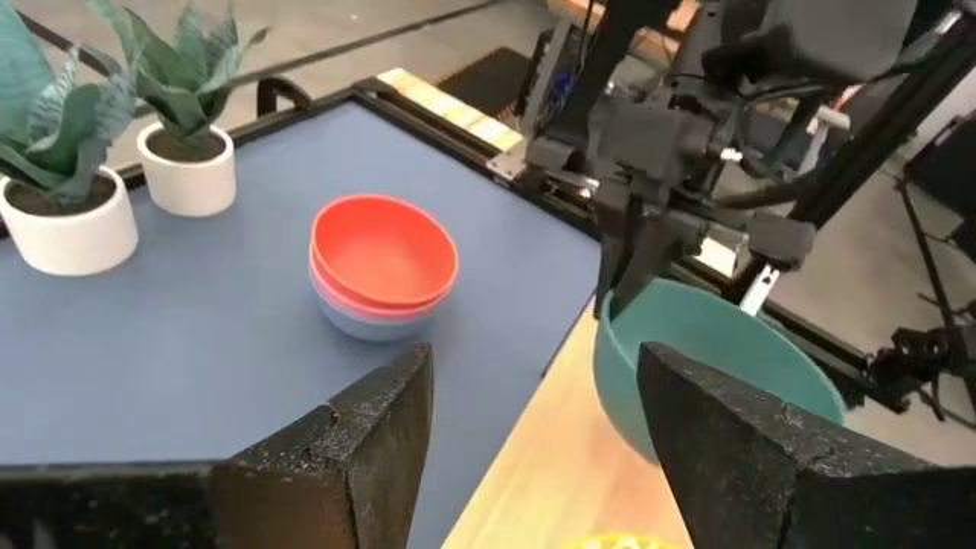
(1) Camera-to-light blue bowl seen at (371, 330) range? Tell me briefly.
Solution: Approximately 50.3 centimeters.
(2) Which way should the end effector shift to line up with the light blue bowl seen at (371, 330), left or right? Tell me briefly.
Solution: Left for the light blue bowl seen at (371, 330).
